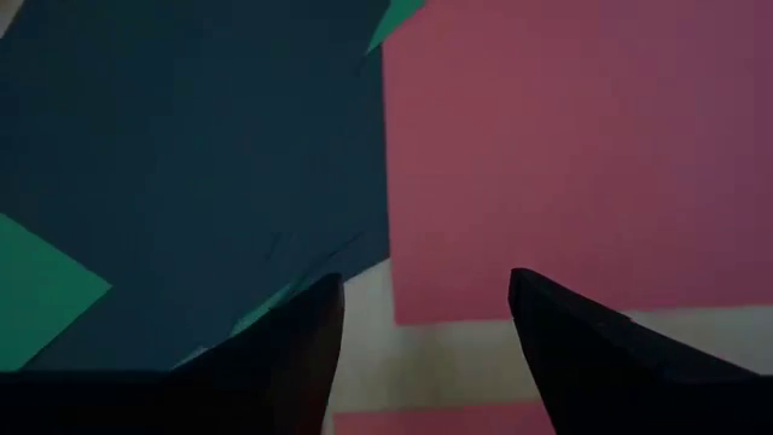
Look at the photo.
Aligning the TCP with the dark sheet near <195, 173> requires a shift to the left.
Getting the fingertips onto the green paper sheet near <50, 288> requires moving 18.7 cm left, 4.9 cm down and 8.1 cm forward.
To line the gripper up with the dark sheet near <195, 173> in its own frame, it must move 0.9 cm up.
